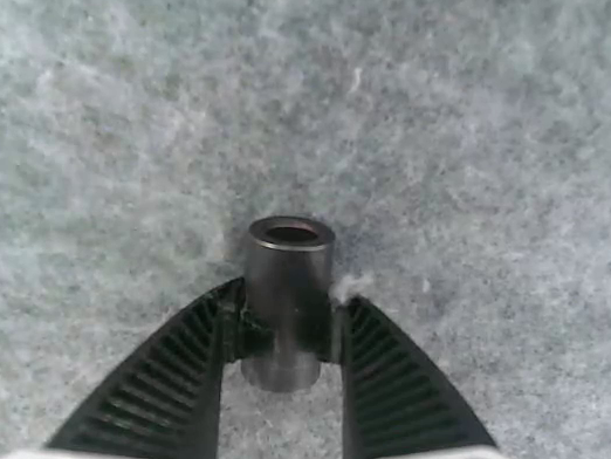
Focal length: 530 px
* **camera-to-point at (455, 300) distance:** 13.1cm
* **the point at (455, 300)–the point at (244, 179) distance:** 6.0cm
* **depth of the point at (501, 179):** 11.9cm
* **the point at (244, 179) depth from viewpoint:** 11.9cm
* **distance from camera to the point at (22, 317):** 13.2cm
* **nearer to lens (the point at (144, 371) / the point at (131, 224)):** The point at (144, 371)
